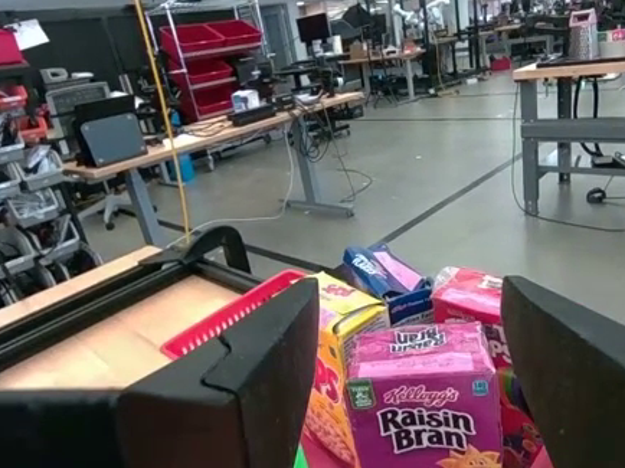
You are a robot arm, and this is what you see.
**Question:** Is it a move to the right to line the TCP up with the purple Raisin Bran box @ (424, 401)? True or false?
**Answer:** True.

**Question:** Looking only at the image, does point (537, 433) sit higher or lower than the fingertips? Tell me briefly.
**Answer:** Point (537, 433) is lower in the image.

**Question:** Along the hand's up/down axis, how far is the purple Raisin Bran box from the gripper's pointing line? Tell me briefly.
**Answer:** That's 0.106 m down, gripper frame.

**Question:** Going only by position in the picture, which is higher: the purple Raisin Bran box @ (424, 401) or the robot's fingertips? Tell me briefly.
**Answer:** The robot's fingertips are higher in the picture.

